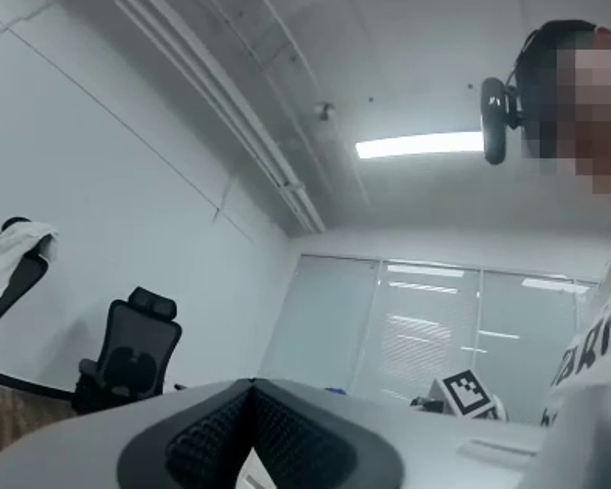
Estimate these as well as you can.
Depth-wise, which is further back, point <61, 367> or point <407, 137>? Point <407, 137>
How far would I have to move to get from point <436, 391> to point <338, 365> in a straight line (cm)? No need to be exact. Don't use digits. Two hundred forty-two centimetres
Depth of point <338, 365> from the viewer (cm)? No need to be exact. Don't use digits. Two hundred thirty-eight centimetres
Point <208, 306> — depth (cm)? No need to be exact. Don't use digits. Two hundred nineteen centimetres
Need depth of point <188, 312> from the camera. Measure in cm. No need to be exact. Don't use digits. One hundred ninety-eight centimetres
